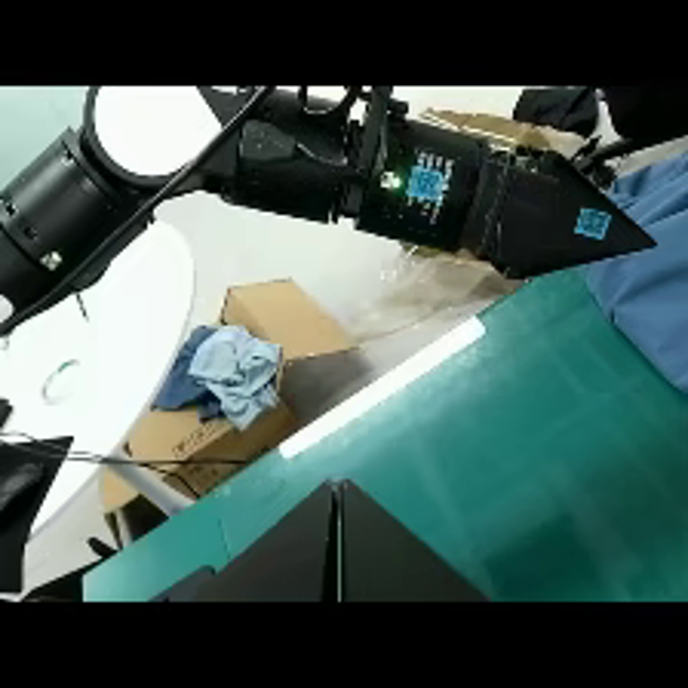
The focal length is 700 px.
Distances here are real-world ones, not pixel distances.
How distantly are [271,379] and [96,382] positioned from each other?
2.232ft

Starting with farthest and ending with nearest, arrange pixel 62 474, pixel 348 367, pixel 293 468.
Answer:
pixel 348 367 → pixel 62 474 → pixel 293 468

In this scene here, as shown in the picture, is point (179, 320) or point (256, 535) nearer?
point (256, 535)

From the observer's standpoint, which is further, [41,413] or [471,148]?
[41,413]

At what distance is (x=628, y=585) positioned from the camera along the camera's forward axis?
19.81 inches

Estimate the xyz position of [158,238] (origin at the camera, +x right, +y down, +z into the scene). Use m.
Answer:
(-0.252, -0.259, 1.264)

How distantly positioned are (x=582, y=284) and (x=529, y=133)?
4.524 ft

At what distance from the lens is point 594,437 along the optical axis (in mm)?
582

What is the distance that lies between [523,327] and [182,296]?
593 millimetres

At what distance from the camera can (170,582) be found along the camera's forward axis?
704 millimetres

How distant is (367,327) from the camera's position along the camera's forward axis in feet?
6.61

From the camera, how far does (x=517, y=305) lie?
2.313 feet

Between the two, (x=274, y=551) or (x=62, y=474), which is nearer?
(x=274, y=551)

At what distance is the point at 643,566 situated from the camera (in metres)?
0.51

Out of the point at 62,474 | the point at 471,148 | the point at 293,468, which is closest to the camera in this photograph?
the point at 471,148

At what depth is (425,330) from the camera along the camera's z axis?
189.1 cm

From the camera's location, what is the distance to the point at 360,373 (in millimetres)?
1925

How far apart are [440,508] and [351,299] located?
1.55 m

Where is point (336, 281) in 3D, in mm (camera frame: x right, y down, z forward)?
(118, -317, 2208)

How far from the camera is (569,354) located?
64.0cm

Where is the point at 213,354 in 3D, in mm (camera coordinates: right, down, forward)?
(-219, -70, 1806)

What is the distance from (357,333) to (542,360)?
1374 millimetres

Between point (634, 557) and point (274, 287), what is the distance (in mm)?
1674
